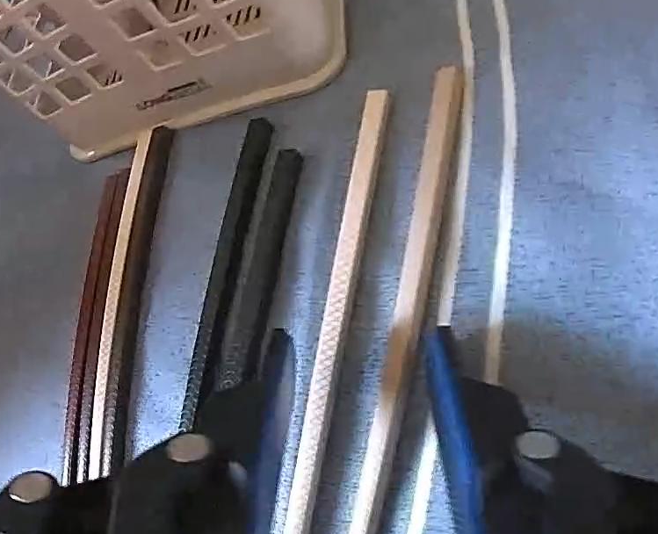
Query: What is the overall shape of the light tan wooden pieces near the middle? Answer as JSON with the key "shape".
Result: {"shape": "long, thin and straight"}
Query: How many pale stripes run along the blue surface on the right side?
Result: Two stripes
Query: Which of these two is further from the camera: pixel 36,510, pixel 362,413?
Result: Looks like pixel 362,413.
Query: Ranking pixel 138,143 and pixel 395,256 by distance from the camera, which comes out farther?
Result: Pixel 138,143 is further.
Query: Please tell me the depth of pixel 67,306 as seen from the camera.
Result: Roughly 191 mm from the viewpoint.
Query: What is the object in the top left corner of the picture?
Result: It is a beige plastic basket with holes in its side.
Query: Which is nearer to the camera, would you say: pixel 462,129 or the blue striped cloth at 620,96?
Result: It's the blue striped cloth at 620,96.
